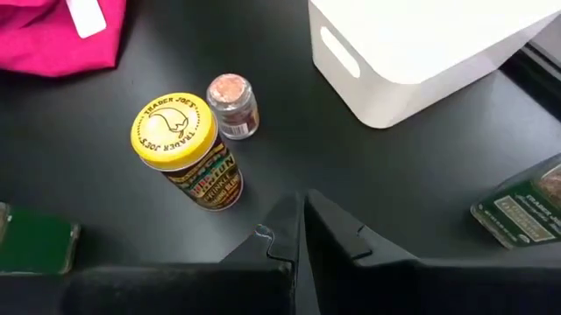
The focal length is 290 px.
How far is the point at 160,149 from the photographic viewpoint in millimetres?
157

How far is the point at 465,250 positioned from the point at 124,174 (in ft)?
1.005

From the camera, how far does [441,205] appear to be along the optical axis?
24.4 centimetres

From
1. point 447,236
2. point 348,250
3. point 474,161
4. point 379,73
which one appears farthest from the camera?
point 474,161

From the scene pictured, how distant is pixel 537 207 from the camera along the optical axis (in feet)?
0.582

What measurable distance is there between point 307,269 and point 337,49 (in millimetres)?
187

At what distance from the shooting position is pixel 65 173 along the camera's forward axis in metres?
0.276

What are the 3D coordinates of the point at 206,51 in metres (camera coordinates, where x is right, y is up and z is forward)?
(-0.086, 0.122, 0.334)

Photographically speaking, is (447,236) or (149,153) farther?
(447,236)

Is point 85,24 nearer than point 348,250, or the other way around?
point 348,250

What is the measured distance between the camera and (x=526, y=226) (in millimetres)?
192

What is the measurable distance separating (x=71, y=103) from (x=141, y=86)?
7.9 centimetres

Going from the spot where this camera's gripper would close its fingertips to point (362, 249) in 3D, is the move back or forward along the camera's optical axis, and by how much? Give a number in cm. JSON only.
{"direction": "back", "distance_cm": 4.6}

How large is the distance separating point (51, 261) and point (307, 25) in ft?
1.117

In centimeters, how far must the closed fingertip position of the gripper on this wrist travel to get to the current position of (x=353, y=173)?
16.2

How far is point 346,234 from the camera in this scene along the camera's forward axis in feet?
0.229

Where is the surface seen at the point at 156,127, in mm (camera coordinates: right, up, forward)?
(-70, 16, 162)

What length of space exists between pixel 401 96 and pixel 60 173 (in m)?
0.319

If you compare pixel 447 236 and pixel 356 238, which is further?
pixel 447 236

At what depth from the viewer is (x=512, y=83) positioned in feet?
0.959

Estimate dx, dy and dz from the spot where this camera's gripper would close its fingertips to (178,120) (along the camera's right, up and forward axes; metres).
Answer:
(-0.069, 0.039, 0.055)

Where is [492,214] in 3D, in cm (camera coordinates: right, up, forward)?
(16.1, -4.5, 21.4)

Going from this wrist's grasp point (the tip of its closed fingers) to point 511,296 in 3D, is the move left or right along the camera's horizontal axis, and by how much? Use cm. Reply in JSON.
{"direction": "right", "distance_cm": 1.9}

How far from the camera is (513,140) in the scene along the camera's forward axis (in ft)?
0.872

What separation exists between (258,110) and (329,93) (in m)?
0.080

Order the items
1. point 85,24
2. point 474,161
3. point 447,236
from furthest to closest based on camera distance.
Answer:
1. point 85,24
2. point 474,161
3. point 447,236

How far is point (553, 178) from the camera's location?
16.5cm
